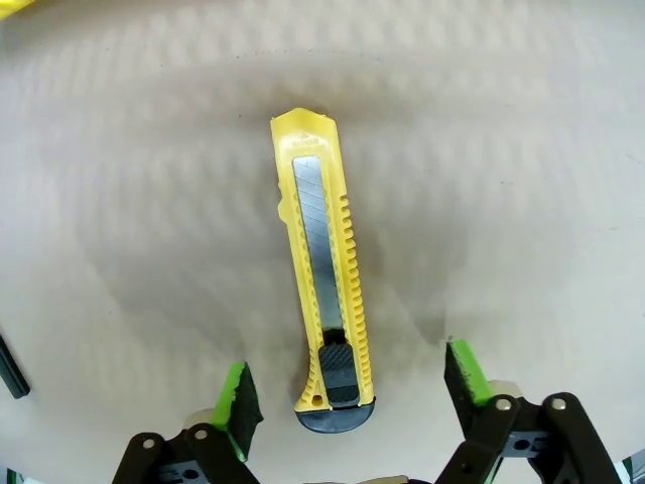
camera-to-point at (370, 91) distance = 12 centimetres
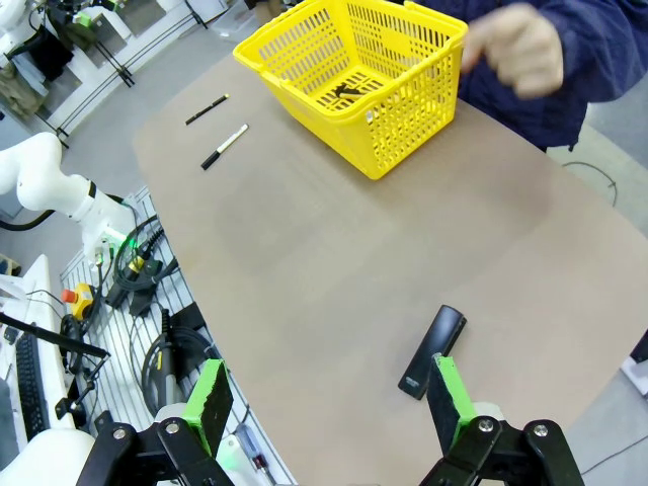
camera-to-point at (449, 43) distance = 41 centimetres
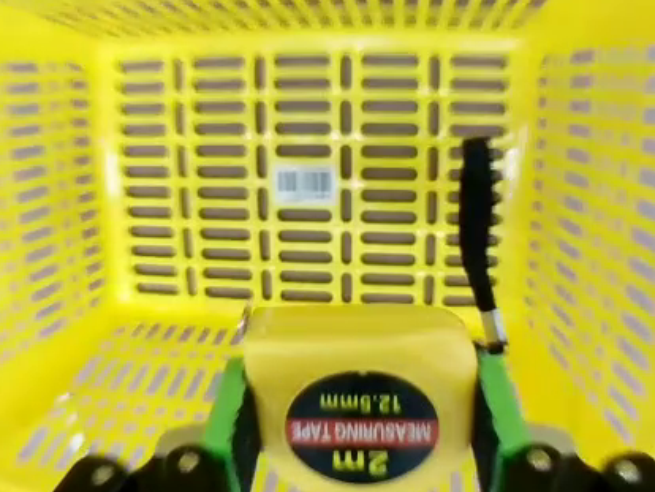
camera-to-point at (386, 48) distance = 33 centimetres
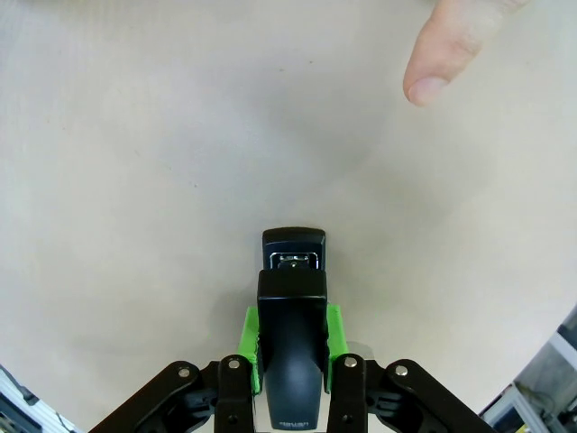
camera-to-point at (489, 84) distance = 14 centimetres
